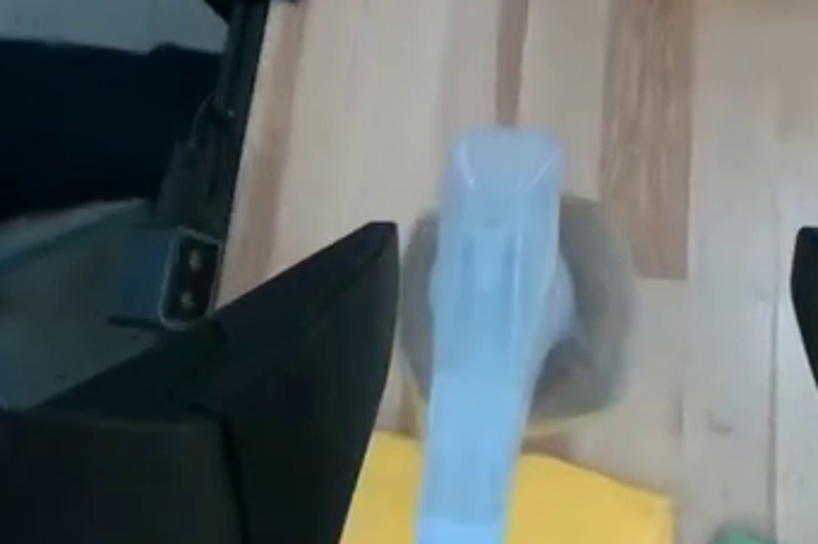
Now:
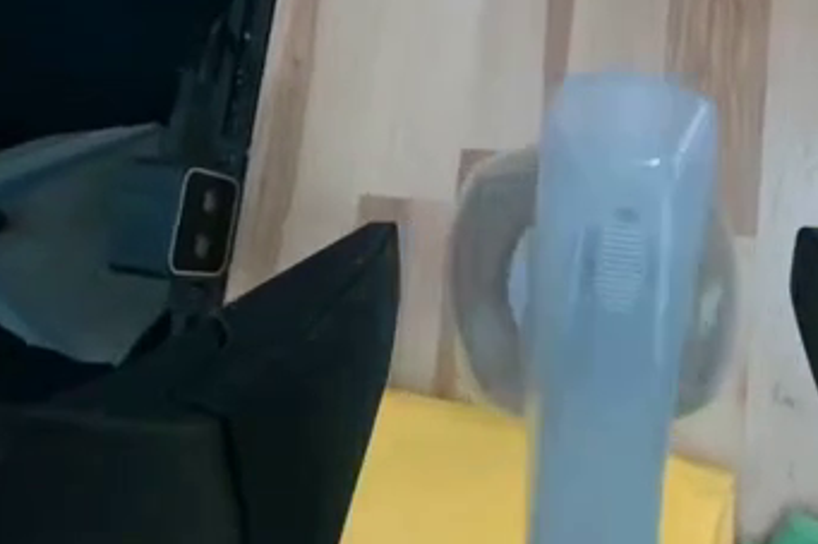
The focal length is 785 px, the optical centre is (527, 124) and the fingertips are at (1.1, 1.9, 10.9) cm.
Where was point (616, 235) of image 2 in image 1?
[487, 238]
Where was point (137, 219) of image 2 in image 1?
[131, 276]
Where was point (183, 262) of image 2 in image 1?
[171, 313]
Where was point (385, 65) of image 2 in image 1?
[353, 136]
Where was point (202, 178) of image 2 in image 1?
[189, 240]
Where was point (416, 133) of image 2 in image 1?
[382, 194]
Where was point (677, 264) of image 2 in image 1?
[529, 257]
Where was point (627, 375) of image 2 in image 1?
[493, 346]
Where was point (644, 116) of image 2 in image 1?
[513, 156]
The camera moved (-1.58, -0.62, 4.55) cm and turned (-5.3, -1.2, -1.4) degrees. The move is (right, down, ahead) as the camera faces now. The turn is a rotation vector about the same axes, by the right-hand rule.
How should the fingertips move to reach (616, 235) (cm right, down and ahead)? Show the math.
Same point in image 1: (487, 238)
Lens distortion: small
Corrected for the turn = (487, 238) rotated by (5.3, 1.2, 1.4) degrees = (502, 164)
Shift in x = 502 - 616 = -114 px
Pixels from centre = 502 - 527 = -25 px
Depth = (focal length * move right - pixels from centre * move ahead) / shift = (785 * (-1.58) - (-25) * 4.55) / (-114) = (-1240.3 - (-113.75)) / (-114) = -1126.55 / (-114) = 9.9 cm
Right of the camera = (x - centre x) * depth / focal length = (616 - 527) * 9.9 / 785 = 1.1 cm
Down from the camera = (y - centre y) * depth / focal length = (235 - 124) * 9.9 / 785 = 1.4 cm
From the fingertips = (right, down, depth) - fingertips = (1.1, 1.4, 9.9) - (1.1, 1.9, 10.9) = (0.0, -0.5, -1.0) cm
Is that point where the fingertips would close? yes
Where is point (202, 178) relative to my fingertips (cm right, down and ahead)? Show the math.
Same point in image 1: (189, 240)
Lens distortion: small
Corrected for the turn = (189, 240) rotated by (5.3, 1.2, 1.4) degrees = (209, 158)
Shift in y = 158 - 178 = -20 px
Pixels from centre = 158 - 124 = 34 px
Depth = (focal length * move down - pixels from centre * move ahead) / shift = (785 * (-0.62) - 34 * 4.55) / (-20) = (-486.7 - 154.7) / (-20) = -641.4 / (-20) = 32.1 cm
Right of the camera = (x - centre x) * depth / focal length = (202 - 527) * 32.1 / 785 = -13.3 cm
Down from the camera = (y - centre y) * depth / focal length = (178 - 124) * 32.1 / 785 = 2.2 cm
From the fingertips = (right, down, depth) - fingertips = (-13.3, 2.2, 32.1) - (1.1, 1.9, 10.9) = (-14.4, 0.3, 21.2) cm
Is that point where the fingertips would close? no
